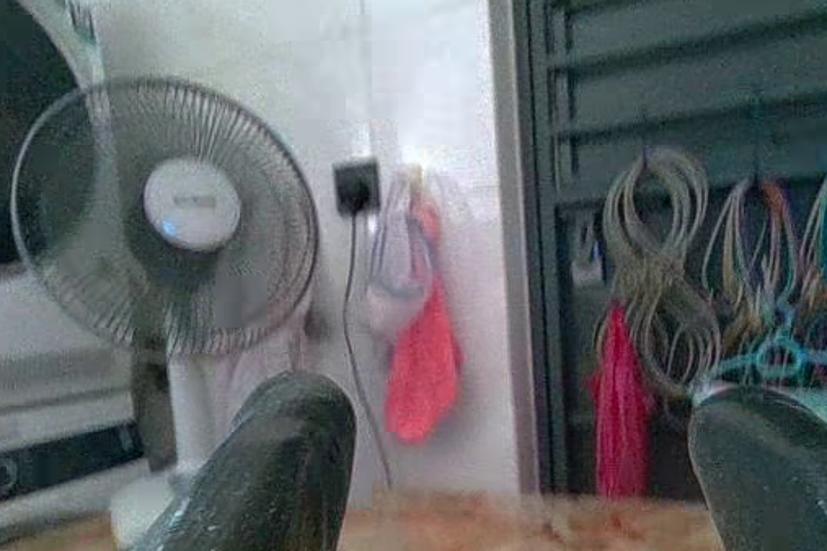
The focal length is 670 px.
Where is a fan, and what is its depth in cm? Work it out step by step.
Pixel: (162, 217)
Opposite edges: (83, 324), (315, 245)
Apparent span = sqrt((315 - 83)^2 + (324 - 245)^2) = 245 px
Physical span: about 28.9 cm
Distance = focal length * physical span / apparent span = 670 * 28.9 / 245 = 79.0 cm
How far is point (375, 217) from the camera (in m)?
1.091
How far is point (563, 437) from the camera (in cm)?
110.0
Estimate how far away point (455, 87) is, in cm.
103.5
